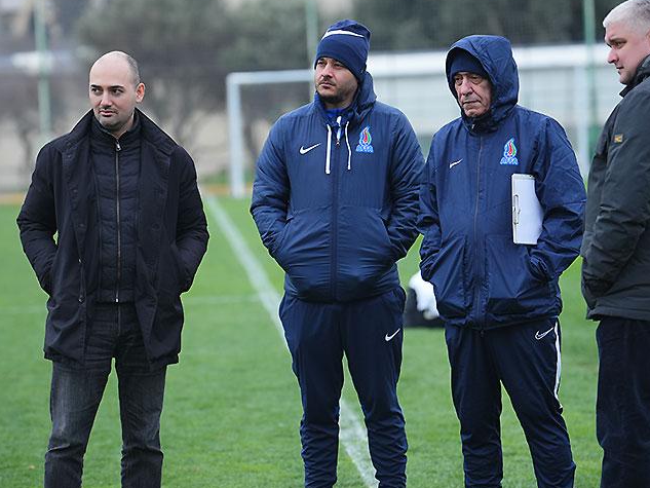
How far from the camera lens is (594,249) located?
8.29 m

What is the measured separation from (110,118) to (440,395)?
770cm

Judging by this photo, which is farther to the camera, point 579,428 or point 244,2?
point 244,2

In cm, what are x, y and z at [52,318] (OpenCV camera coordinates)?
(-104, 29, 941)

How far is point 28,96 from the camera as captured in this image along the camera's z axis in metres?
70.3

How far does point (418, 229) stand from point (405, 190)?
245mm

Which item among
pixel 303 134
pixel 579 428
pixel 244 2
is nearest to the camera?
pixel 303 134

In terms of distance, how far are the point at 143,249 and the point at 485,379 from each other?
5.06 feet

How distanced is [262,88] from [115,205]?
58.5 m

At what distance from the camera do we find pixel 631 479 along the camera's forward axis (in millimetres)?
8386

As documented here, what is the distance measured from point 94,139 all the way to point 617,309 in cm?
230

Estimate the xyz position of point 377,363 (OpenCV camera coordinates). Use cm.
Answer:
(22, 50, 1035)

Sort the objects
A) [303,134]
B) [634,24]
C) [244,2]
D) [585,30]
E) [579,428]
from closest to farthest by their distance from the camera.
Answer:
[634,24], [303,134], [579,428], [585,30], [244,2]

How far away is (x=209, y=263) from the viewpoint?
3502cm

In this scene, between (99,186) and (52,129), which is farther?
(52,129)

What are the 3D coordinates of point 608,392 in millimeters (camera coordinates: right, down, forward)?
(975, 512, 8465)

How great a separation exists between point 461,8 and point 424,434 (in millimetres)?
48861

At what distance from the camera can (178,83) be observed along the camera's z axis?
230 ft

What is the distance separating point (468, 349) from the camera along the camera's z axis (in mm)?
9923

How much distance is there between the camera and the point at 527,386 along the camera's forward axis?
32.0ft

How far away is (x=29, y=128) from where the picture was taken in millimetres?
70930

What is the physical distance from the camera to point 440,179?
10.0m
